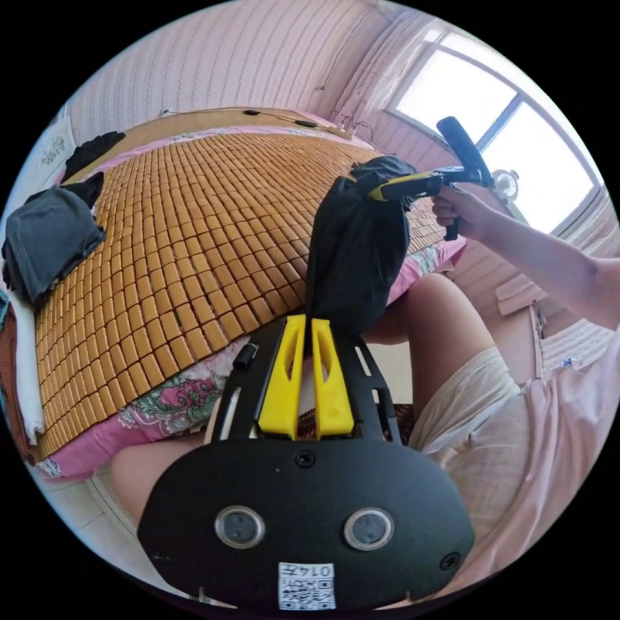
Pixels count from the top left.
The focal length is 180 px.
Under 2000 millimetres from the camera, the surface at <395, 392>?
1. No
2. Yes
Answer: 2
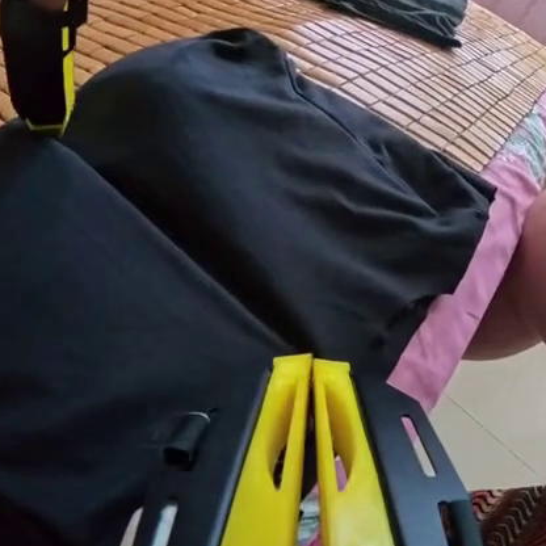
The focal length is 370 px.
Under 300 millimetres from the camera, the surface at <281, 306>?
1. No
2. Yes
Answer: 2
